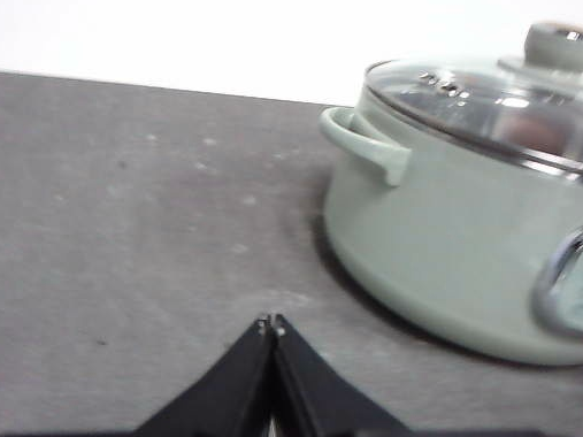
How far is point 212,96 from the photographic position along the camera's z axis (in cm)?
75.4

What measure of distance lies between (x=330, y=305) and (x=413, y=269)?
69mm

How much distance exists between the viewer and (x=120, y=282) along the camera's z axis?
34.2 centimetres

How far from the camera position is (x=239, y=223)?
43.9 centimetres

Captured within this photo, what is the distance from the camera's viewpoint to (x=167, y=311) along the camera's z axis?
0.326 meters

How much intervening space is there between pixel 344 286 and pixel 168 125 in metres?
0.340

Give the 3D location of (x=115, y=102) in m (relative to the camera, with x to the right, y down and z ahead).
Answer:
(-0.224, -0.147, 0.661)

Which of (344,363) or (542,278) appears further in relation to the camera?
(344,363)

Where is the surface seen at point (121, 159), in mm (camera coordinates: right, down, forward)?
(-169, -59, 514)

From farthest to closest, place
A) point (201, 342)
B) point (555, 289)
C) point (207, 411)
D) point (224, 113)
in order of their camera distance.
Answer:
point (224, 113)
point (201, 342)
point (555, 289)
point (207, 411)

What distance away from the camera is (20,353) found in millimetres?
274

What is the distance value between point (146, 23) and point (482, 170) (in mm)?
585

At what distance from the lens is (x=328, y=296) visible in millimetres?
371

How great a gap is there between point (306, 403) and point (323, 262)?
1.059ft

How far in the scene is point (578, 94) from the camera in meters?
0.340

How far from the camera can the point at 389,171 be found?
314mm

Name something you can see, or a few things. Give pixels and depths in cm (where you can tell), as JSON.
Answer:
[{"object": "steamer", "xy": [458, 248], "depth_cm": 29.7}, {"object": "brownish egg", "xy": [529, 132]}]

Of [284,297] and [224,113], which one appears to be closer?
[284,297]
